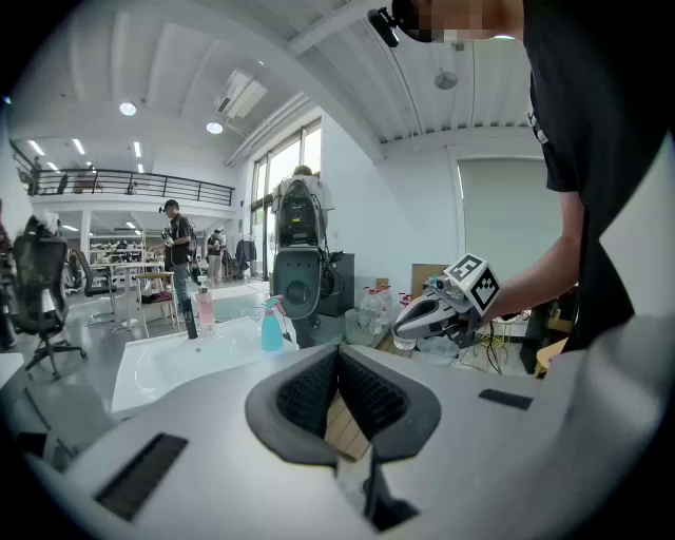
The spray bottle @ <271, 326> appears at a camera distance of fifty-four centimetres.
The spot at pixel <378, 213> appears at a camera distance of two hundred fifty-two centimetres.
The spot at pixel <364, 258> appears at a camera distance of two hundred seventy-three centimetres.
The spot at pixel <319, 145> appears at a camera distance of three hundred fifty-five centimetres.
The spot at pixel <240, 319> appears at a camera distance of seventy-eight centimetres.
